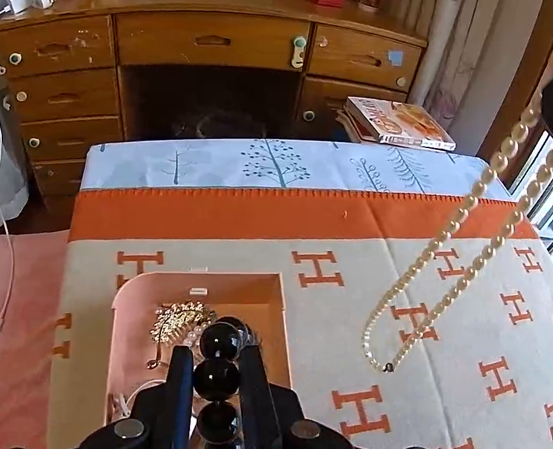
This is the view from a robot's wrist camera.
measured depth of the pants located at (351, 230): no pants in this image
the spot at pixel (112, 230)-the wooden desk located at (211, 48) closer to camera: the spot at pixel (112, 230)
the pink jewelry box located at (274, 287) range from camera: 0.306m
